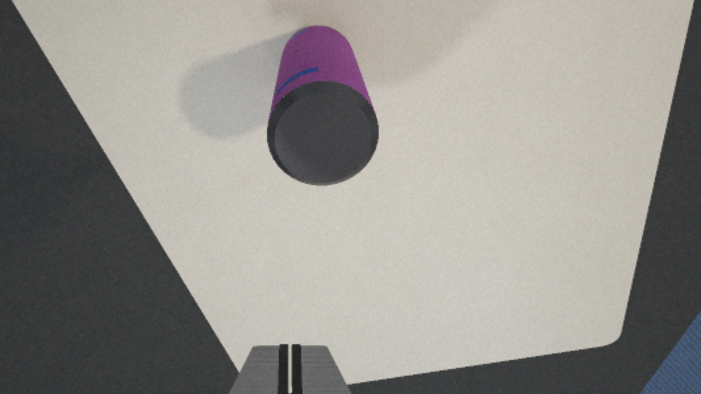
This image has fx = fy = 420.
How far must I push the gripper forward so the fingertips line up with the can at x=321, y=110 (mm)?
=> 107 mm
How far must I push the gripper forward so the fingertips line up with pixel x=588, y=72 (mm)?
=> 236 mm
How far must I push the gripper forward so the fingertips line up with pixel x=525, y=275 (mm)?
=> 262 mm
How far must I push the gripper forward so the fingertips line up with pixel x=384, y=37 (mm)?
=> 238 mm
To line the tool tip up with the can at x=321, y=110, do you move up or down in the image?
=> up
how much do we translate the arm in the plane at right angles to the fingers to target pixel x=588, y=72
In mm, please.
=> 217 mm to the right; 37 mm up
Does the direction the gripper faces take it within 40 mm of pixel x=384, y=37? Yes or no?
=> no
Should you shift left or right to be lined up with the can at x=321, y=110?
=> right
